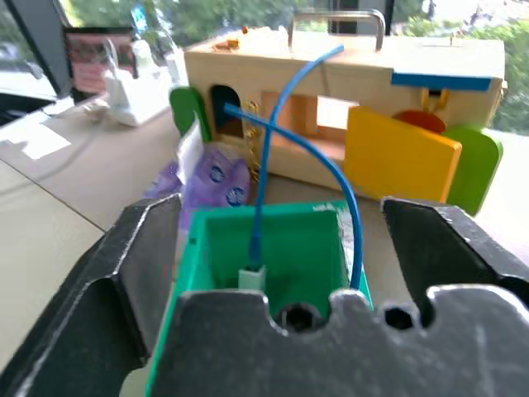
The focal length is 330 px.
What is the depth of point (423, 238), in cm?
8.0
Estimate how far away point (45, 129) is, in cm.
60.6
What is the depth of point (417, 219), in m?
0.082
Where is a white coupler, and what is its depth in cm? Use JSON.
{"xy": [252, 278], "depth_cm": 22.4}
